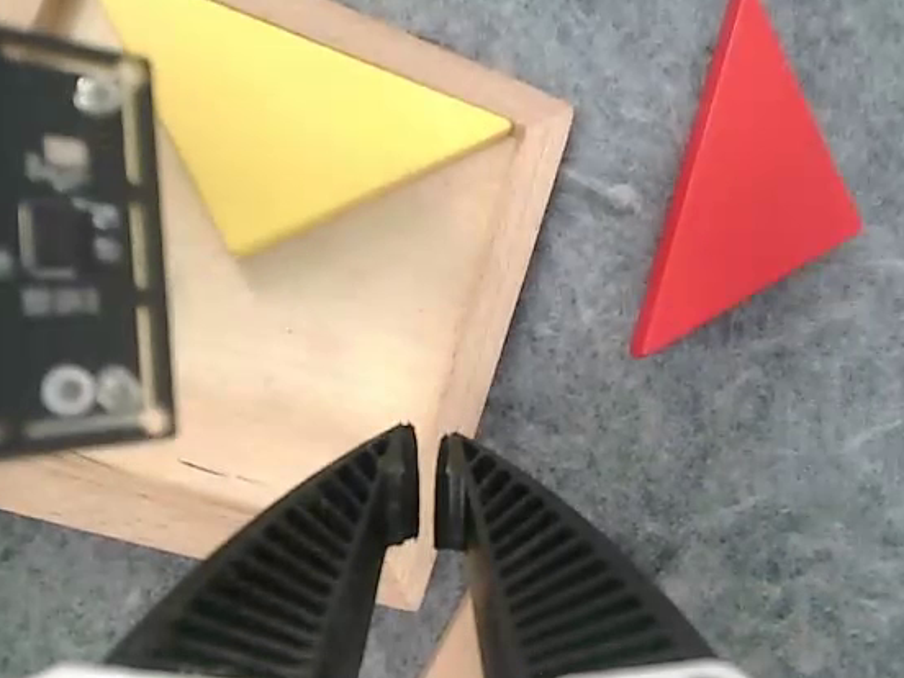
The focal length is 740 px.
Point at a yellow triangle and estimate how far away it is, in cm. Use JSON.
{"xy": [284, 113], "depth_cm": 16.4}
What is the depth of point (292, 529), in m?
0.10
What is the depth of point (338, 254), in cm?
16.9
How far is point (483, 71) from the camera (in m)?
0.17
